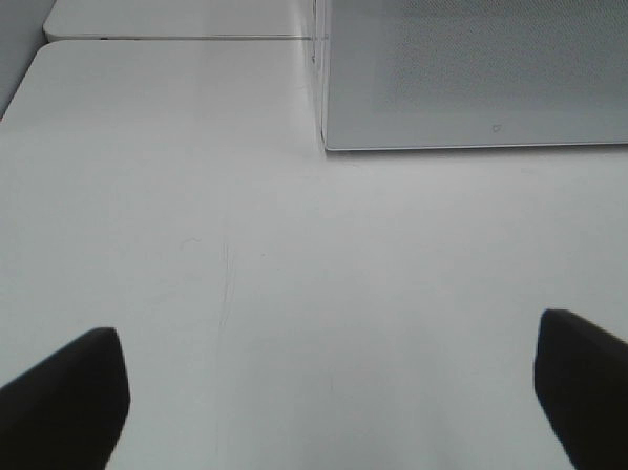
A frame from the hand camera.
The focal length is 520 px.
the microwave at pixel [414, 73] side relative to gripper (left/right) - right
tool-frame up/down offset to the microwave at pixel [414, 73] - up 1.4 inches
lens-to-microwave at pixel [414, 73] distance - 18.6 inches
